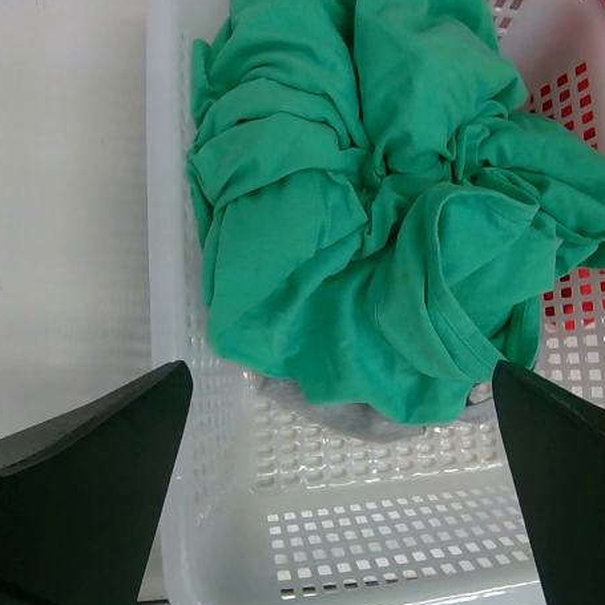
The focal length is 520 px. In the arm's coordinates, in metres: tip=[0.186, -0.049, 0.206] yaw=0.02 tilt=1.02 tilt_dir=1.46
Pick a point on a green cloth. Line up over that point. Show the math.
Green cloth: pixel (391, 217)
Going straight down, the gripper lands at: (286, 371)
Offset right in the picture ≈ 0.045 m
Offset up in the picture ≈ 0.076 m
Picture right, in the arm's axes = (cos(yaw), sin(yaw)) = (cos(0.02), sin(0.02)) = (1.000, 0.020)
Picture up, in the arm's axes = (-sin(yaw), cos(yaw)) = (-0.020, 1.000)
Move = offset right * picture right + offset up * picture up = 0.045 * (1.000, 0.020) + 0.076 * (-0.020, 1.000) = (0.043, 0.077) m
Target = tip + move = (0.186, -0.049) + (0.043, 0.077) = (0.229, 0.028) m
Distance to move = sqrt(0.043^2 + 0.077^2) = 0.088 m
Already lined up (within 0.02 m)? 0.088 >= 0.02, so no
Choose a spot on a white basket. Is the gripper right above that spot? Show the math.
White basket: pixel (294, 521)
Going straight down, the gripper lands at: (286, 371)
Offset right in the picture ≈ 0.005 m
Offset up in the picture ≈ -0.090 m
Picture right, in the arm's axes = (cos(yaw), sin(yaw)) = (cos(0.02), sin(0.02)) = (1.000, 0.020)
Picture up, in the arm's axes = (-sin(yaw), cos(yaw)) = (-0.020, 1.000)
Move = offset right * picture right + offset up * picture up = 0.005 * (1.000, 0.020) + (-0.090) * (-0.020, 1.000) = (0.007, -0.090) m
Target = tip + move = (0.186, -0.049) + (0.007, -0.090) = (0.193, -0.139) m
Distance to move = sqrt(0.007^2 + (-0.090)^2) = 0.090 m
Lined up (within 0.02 m)? 0.090 >= 0.02, so no
